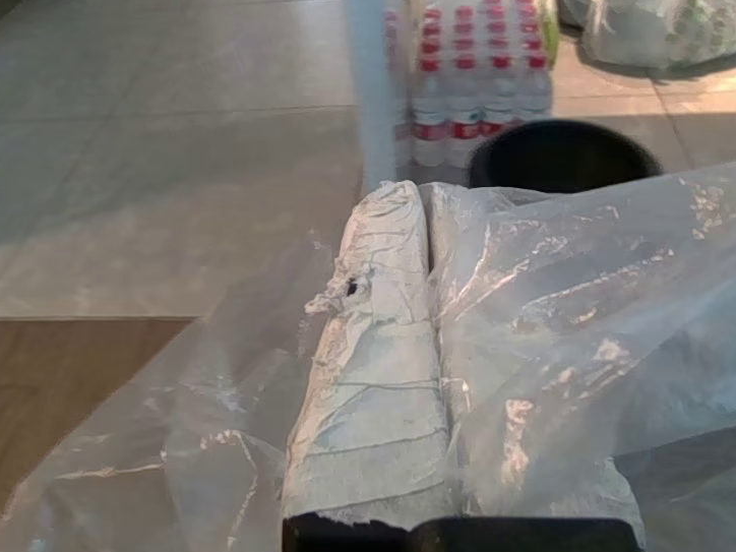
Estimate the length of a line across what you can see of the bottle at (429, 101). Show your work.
Actual size ≈ 20.1 cm
Endpoints: (428, 56), (432, 166)
Size in the image = √((432 - 428)² + (166 - 56)²) = 110 px
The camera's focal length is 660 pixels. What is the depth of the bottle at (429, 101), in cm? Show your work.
Depth = focal length · actual size / size in the image = 660 · 20.1 / 110 = 120.6 cm
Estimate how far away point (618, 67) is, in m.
1.48
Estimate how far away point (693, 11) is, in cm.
133.6
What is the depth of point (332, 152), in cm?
132.2
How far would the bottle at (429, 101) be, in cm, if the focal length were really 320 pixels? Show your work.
Depth = focal length · actual size / size in the image = 320 · 20.1 / 110 = 58.5 cm
